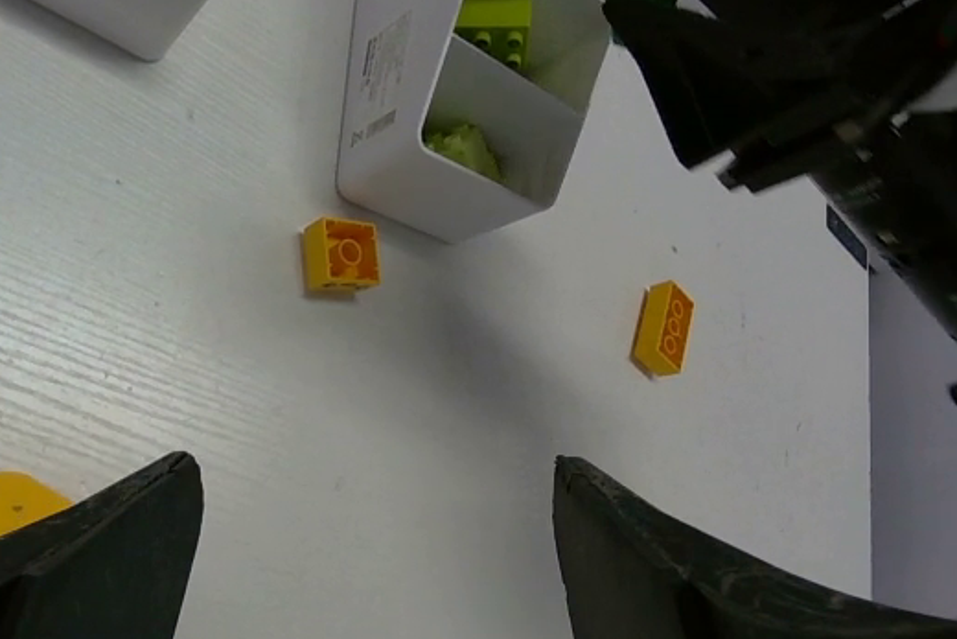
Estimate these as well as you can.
By how much should the gripper move forward to bring its tips level with the orange lego at 665,323? Roughly is fine. Don't use digits.

twenty-nine centimetres

By how much should the gripper move forward to bring its tips level with the small green lego at 494,23? Roughly is fine. Don't use digits.

twenty-nine centimetres

How far must the arm move sideways so the gripper is aligned with the small green lego at 494,23? Roughly is fine. Don't use digits.

five centimetres to the right

distance left right from fingers to the orange lego at 665,323? Roughly is fine. Don't use digits.

twenty centimetres to the right

